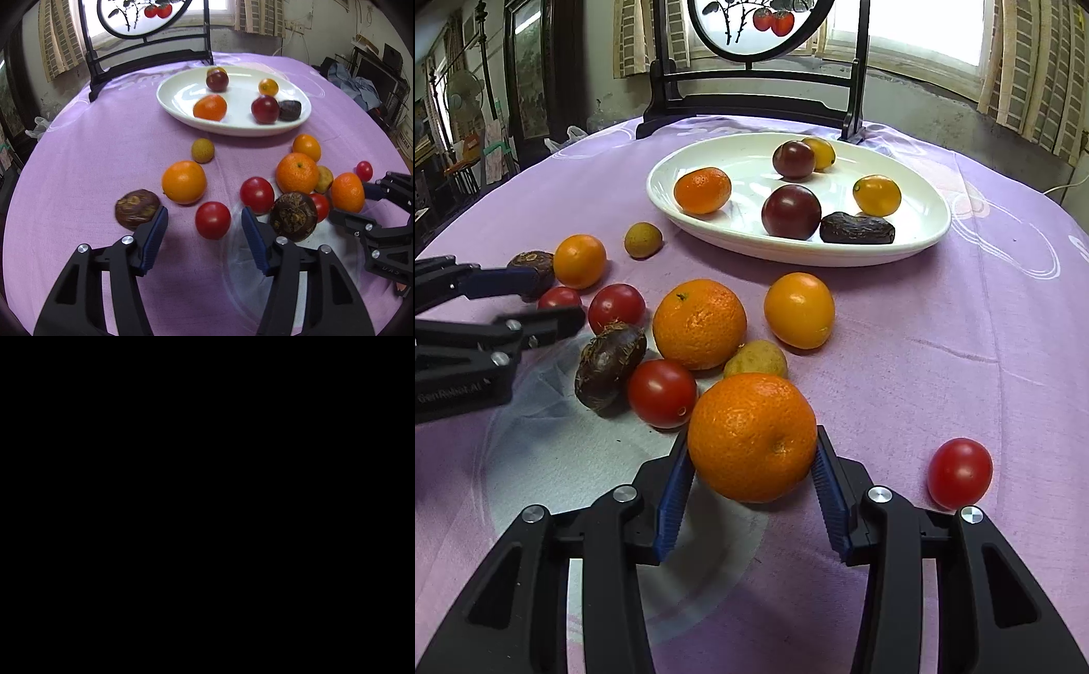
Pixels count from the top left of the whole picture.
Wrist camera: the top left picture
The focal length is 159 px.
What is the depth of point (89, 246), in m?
0.061
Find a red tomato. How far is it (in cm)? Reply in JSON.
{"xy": [212, 220], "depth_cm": 11.1}
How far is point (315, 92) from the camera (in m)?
0.288
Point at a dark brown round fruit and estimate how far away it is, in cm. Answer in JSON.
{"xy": [136, 209], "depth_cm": 11.9}
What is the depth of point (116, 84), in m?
0.373
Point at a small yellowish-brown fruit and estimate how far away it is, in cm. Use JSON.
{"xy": [202, 150], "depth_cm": 16.1}
